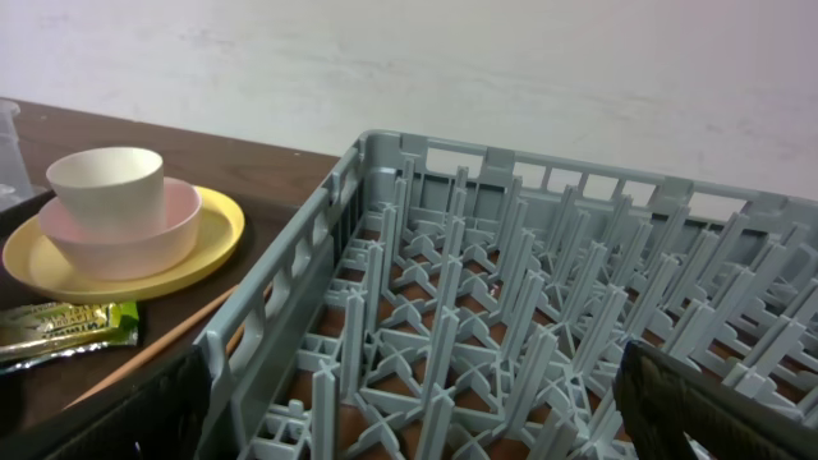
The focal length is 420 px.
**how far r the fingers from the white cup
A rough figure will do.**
about 310 mm

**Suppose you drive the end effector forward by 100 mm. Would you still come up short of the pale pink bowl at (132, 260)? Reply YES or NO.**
YES

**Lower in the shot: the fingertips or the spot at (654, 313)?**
the fingertips

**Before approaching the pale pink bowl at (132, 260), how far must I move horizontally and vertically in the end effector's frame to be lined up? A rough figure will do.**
216 mm left, 86 mm down

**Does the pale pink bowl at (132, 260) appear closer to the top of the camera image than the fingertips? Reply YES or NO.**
YES

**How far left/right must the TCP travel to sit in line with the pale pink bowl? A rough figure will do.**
216 mm left

